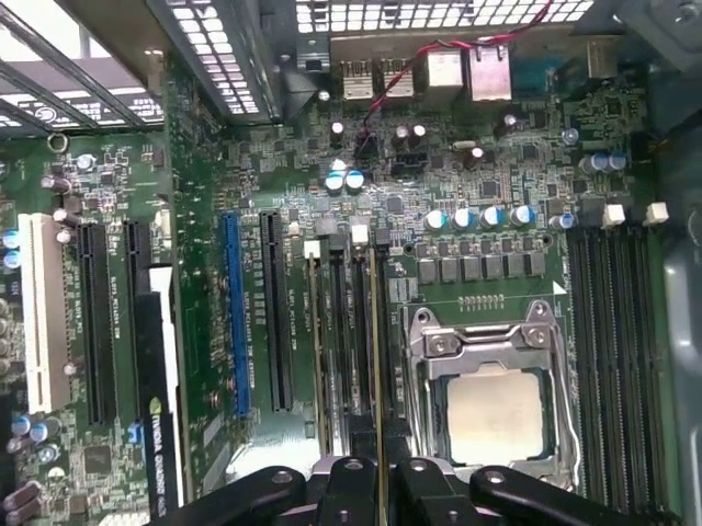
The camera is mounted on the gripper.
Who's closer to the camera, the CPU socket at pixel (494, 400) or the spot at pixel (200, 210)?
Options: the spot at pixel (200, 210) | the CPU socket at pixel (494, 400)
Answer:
the spot at pixel (200, 210)
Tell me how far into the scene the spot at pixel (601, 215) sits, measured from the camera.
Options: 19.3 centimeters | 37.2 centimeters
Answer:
19.3 centimeters
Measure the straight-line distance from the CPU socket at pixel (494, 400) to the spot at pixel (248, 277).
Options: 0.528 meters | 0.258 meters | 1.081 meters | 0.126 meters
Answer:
0.126 meters
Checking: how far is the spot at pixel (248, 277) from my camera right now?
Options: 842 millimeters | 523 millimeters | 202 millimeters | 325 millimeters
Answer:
202 millimeters
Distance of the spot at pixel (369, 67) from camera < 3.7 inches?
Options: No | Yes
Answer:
No
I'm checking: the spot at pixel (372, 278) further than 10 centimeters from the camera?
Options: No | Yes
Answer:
Yes
